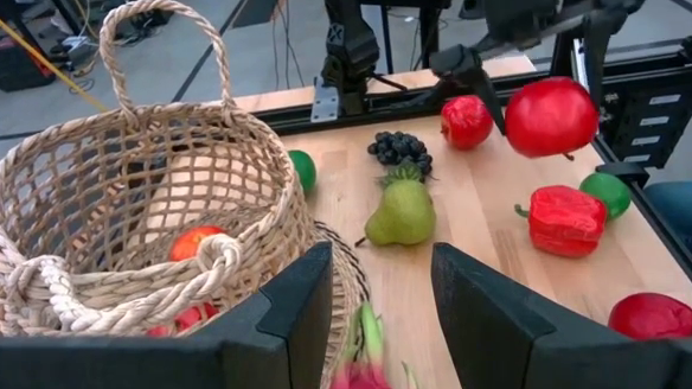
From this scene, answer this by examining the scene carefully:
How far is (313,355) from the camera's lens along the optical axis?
8.0 cm

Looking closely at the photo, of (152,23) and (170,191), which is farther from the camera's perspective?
(152,23)

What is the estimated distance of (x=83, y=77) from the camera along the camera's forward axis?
357.4 cm

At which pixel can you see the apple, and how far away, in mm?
(552, 116), 346 mm

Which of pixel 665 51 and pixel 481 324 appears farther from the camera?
pixel 665 51

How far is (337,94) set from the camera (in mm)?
765

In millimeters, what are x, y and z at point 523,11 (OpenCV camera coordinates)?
(155, -160, 334)

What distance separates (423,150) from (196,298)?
46.5cm

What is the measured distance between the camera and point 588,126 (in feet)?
1.12

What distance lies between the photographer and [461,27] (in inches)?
118.38

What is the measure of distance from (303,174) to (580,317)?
526 mm

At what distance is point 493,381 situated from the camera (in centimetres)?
7.0

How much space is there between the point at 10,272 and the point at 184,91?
9.968 feet

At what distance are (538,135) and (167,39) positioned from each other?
4.48 m

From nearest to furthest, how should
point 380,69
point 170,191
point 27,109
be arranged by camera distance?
1. point 170,191
2. point 380,69
3. point 27,109

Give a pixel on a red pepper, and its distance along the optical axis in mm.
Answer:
[568, 218], 415 mm

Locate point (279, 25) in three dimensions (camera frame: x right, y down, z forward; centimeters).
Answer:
(-65.2, -164.4, 374.0)

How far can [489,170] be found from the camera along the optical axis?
22.53 inches

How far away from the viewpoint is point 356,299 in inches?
17.71

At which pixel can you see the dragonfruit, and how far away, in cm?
(361, 383), 31.8 cm
